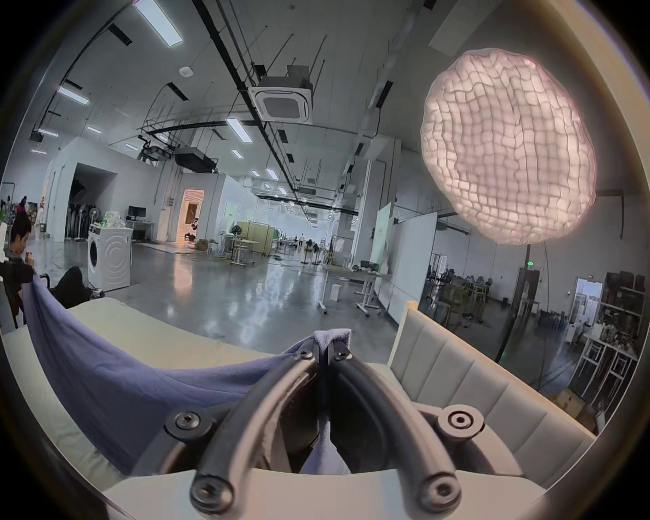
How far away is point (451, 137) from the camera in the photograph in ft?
2.02

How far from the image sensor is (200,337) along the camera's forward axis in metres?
0.85

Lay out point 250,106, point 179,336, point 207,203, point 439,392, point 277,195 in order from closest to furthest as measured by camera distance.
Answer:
point 439,392
point 179,336
point 250,106
point 207,203
point 277,195

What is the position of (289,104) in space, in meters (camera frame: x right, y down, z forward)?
(-0.595, -2.565, 2.464)

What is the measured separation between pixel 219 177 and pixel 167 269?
4.36 metres

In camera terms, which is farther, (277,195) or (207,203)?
(277,195)

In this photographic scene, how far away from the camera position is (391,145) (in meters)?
5.54

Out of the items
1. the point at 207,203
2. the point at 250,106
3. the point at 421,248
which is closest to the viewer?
the point at 421,248

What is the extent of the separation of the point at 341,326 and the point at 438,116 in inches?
101.31

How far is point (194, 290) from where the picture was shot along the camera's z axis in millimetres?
2686

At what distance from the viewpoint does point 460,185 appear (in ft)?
2.37

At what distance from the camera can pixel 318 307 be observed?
324.6cm

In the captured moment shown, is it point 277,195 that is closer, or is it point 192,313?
point 192,313

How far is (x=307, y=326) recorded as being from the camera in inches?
95.34

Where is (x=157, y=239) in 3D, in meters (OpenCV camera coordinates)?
(-6.232, -0.756, 5.319)

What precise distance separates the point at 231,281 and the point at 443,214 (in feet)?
26.59

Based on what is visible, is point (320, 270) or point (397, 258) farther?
point (320, 270)

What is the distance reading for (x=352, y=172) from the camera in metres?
6.60

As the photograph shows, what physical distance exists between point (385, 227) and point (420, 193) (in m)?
4.37

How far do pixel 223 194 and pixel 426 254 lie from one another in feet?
22.32

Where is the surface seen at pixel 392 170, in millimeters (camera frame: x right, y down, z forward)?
(2192, -2956, 5631)

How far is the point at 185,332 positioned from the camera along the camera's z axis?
83.9cm

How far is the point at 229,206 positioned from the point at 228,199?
280 mm
